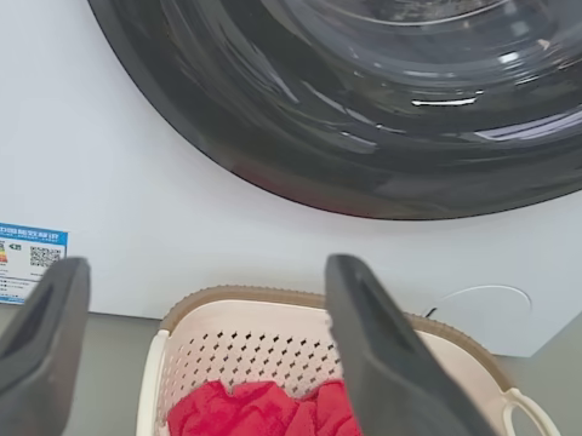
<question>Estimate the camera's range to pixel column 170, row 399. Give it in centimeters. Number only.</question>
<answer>51.8</answer>
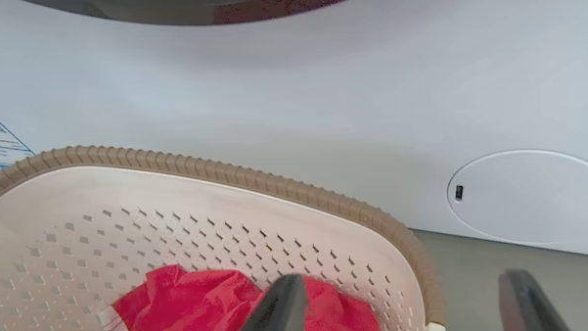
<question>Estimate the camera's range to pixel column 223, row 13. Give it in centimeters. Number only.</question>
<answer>24.3</answer>
